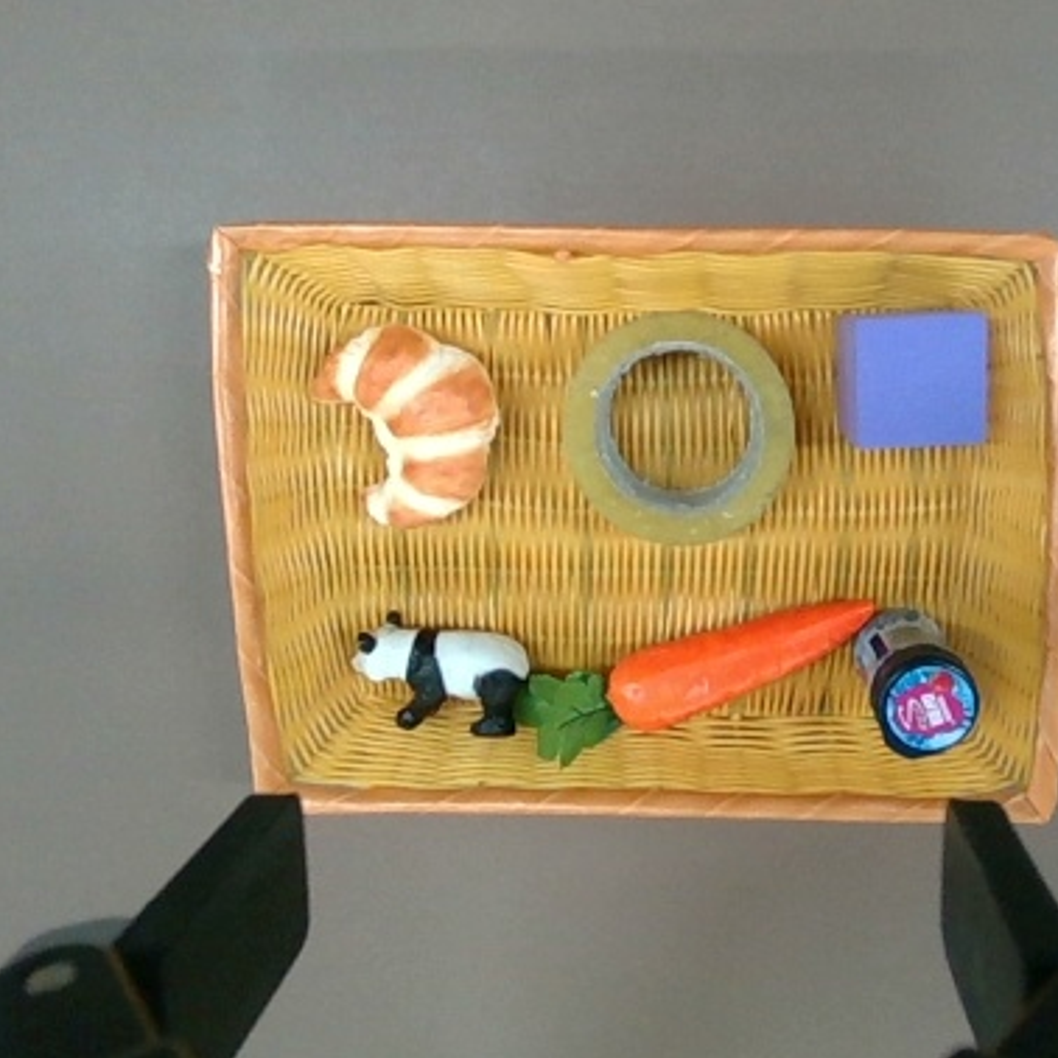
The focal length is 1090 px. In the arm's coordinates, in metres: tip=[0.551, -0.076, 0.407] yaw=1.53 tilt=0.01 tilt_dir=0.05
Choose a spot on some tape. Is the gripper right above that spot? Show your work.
Tape: at (661, 513)
Spot straight below the gripper: (671, 512)
Error right in the picture: about -0.004 m
Error up in the picture: about -0.001 m
Picture right, in the arm's axes = (cos(yaw), sin(yaw)) = (cos(1.53), sin(1.53)) = (0.041, 0.999)
Picture up, in the arm's axes = (-sin(yaw), cos(yaw)) = (-0.999, 0.041)
Move = error right * picture right + error up * picture up = -0.004 * (0.041, 0.999) + (-0.001) * (-0.999, 0.041) = (0.001, -0.004) m
Goal = tip + move = (0.551, -0.076) + (0.001, -0.004) = (0.552, -0.080) m
Distance to move = sqrt(0.001^2 + (-0.004)^2) = 0.004 m
Lined up (within 0.02 m)? 0.004 < 0.02, so yes
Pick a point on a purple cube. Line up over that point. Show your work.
Purple cube: at (911, 365)
Spot straight below the gripper: (671, 512)
Error right in the picture: about 0.112 m
Error up in the picture: about 0.069 m
Picture right, in the arm's axes = (cos(yaw), sin(yaw)) = (cos(1.53), sin(1.53)) = (0.041, 0.999)
Picture up, in the arm's axes = (-sin(yaw), cos(yaw)) = (-0.999, 0.041)
Move = error right * picture right + error up * picture up = 0.112 * (0.041, 0.999) + 0.069 * (-0.999, 0.041) = (-0.064, 0.115) m
Goal = tip + move = (0.551, -0.076) + (-0.064, 0.115) = (0.487, 0.039) m
Distance to move = sqrt((-0.064)^2 + 0.115^2) = 0.132 m
Lined up to begin with (within 0.02 m)? 0.132 >= 0.02, so no
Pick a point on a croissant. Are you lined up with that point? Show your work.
Croissant: at (418, 387)
Spot straight below the gripper: (671, 512)
Error right in the picture: about -0.119 m
Error up in the picture: about 0.061 m
Picture right, in the arm's axes = (cos(yaw), sin(yaw)) = (cos(1.53), sin(1.53)) = (0.041, 0.999)
Picture up, in the arm's axes = (-sin(yaw), cos(yaw)) = (-0.999, 0.041)
Move = error right * picture right + error up * picture up = -0.119 * (0.041, 0.999) + 0.061 * (-0.999, 0.041) = (-0.066, -0.116) m
Goal = tip + move = (0.551, -0.076) + (-0.066, -0.116) = (0.485, -0.192) m
Distance to move = sqrt((-0.066)^2 + (-0.116)^2) = 0.133 m
Lined up (within 0.02 m)? 0.133 >= 0.02, so no
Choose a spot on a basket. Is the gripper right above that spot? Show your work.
Basket: at (953, 533)
Spot straight below the gripper: (671, 512)
Error right in the picture: about 0.147 m
Error up in the picture: about -0.020 m
Picture right, in the arm's axes = (cos(yaw), sin(yaw)) = (cos(1.53), sin(1.53)) = (0.041, 0.999)
Picture up, in the arm's axes = (-sin(yaw), cos(yaw)) = (-0.999, 0.041)
Move = error right * picture right + error up * picture up = 0.147 * (0.041, 0.999) + (-0.020) * (-0.999, 0.041) = (0.026, 0.146) m
Goal = tip + move = (0.551, -0.076) + (0.026, 0.146) = (0.577, 0.070) m
Distance to move = sqrt(0.026^2 + 0.146^2) = 0.148 m
Lined up (within 0.02 m)? 0.148 >= 0.02, so no
